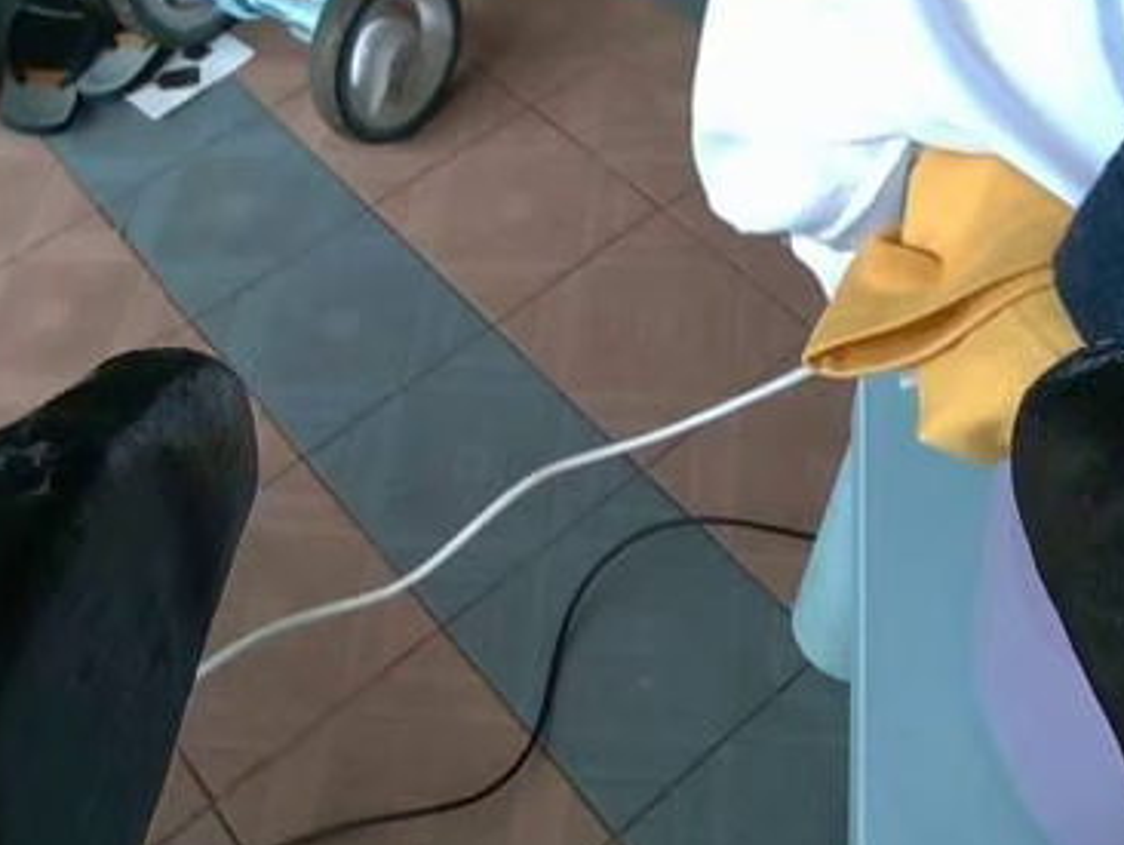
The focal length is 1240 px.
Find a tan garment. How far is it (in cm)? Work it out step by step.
Pixel: (956, 299)
Endpoints: (918, 380), (1036, 189)
Size in pixels = √((1036 - 918)² + (380 - 189)²) = 225 px
True size ≈ 4.6 cm
Depth = focal length × true size / size in pixels = 1240 × 4.6 / 225 = 25.4 cm
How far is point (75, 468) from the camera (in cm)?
7.3
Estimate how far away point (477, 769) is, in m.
0.850
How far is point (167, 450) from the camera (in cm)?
8.3
